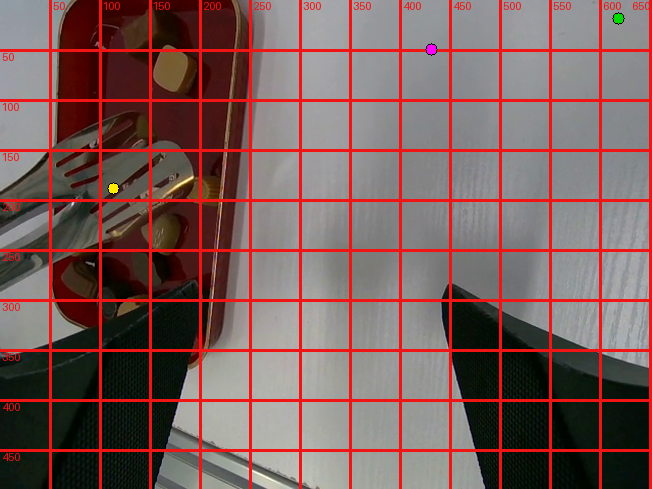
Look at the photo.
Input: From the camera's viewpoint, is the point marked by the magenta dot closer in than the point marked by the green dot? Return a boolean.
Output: false
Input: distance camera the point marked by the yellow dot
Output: 19.9 cm
